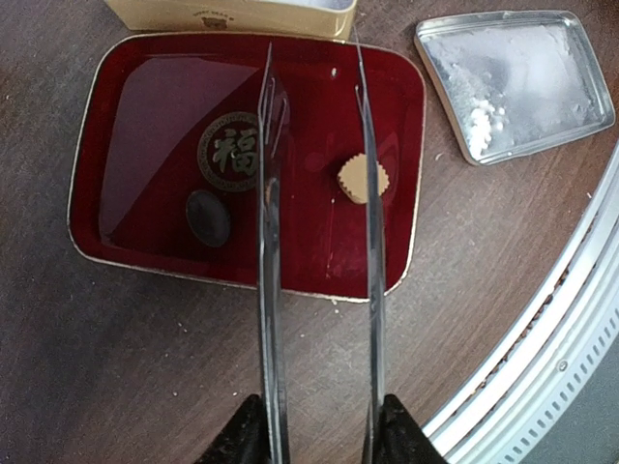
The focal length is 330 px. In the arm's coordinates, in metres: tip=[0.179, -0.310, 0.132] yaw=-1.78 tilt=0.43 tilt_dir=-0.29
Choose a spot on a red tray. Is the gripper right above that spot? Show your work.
Red tray: pixel (172, 94)
Where the gripper would land: (315, 320)
Offset right in the image ≈ -0.104 m
Offset up in the image ≈ 0.160 m
Image right, in the arm's axes = (cos(yaw), sin(yaw)) = (cos(-1.78), sin(-1.78)) = (-0.208, -0.978)
Image up, in the arm's axes = (-sin(yaw), cos(yaw)) = (0.978, -0.208)
Move = offset right × image right + offset up × image up = -0.104 × (-0.208, -0.978) + 0.160 × (0.978, -0.208) = (0.178, 0.068) m
New position = tip + move = (0.179, -0.310) + (0.178, 0.068) = (0.357, -0.242) m
Length of the move = √(0.178² + 0.068²) = 0.191 m
Lined up (within 0.02 m)? 0.191 ≥ 0.02, so no
